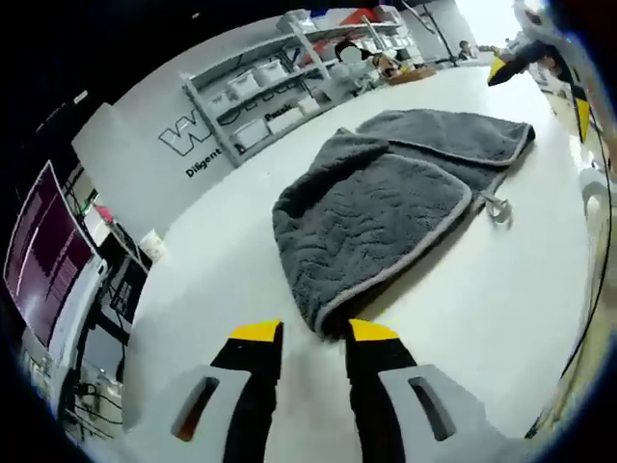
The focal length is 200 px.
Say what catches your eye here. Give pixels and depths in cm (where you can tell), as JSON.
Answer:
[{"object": "monitor", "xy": [40, 252]}, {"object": "grey towel", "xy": [386, 193], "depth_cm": 18.9}, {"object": "white table", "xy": [240, 280], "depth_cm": 22.5}]

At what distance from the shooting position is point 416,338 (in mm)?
97

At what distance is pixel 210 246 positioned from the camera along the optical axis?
355 millimetres

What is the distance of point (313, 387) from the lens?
0.101 meters

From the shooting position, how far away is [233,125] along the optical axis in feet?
7.434

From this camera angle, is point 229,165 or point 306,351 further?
point 229,165

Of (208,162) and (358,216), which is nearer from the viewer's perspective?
(358,216)

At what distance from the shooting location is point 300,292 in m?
0.144

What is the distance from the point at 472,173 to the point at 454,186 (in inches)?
1.53

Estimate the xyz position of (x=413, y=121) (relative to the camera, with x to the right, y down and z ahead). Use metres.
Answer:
(0.189, -0.207, 0.310)

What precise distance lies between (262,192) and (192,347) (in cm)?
34.1

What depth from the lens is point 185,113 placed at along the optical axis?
189.8 cm

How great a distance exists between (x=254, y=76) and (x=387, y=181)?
2.433 meters

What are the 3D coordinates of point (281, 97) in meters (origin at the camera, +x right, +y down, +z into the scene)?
(-0.447, -1.893, 2.433)

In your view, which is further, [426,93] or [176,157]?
[176,157]

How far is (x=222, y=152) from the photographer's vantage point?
231.6cm

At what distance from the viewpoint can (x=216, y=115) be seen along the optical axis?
1698 millimetres

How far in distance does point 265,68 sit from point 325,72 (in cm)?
73.6
